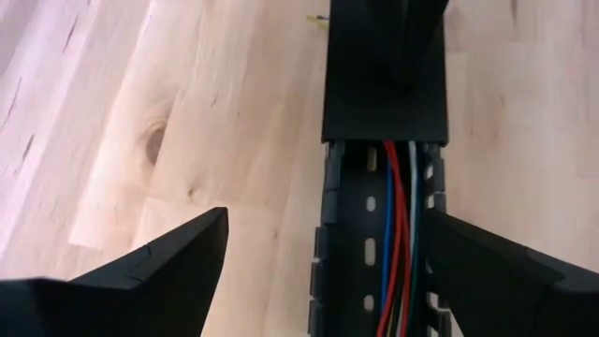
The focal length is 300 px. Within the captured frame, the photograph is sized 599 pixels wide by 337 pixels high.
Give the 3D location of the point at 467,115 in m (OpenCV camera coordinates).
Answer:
(0.089, -0.030, 0.162)

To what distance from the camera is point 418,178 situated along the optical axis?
128 mm

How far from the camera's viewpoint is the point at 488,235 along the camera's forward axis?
8.3 cm

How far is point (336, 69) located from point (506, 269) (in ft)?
0.312

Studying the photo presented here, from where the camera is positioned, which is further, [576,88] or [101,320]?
[576,88]

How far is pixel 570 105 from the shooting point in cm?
15.6

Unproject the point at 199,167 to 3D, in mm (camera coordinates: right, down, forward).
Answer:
(-60, -3, 179)

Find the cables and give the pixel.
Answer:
(398, 244)

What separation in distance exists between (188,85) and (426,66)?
0.470 ft

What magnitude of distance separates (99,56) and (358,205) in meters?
0.210

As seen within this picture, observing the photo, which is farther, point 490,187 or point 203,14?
point 203,14

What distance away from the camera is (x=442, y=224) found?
0.306 feet

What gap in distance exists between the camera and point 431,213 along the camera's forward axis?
0.102 m

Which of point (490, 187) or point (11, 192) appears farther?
point (11, 192)

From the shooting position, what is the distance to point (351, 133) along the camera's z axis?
0.122 m

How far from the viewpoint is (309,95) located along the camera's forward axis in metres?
0.180

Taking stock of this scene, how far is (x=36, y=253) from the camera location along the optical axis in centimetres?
18.0
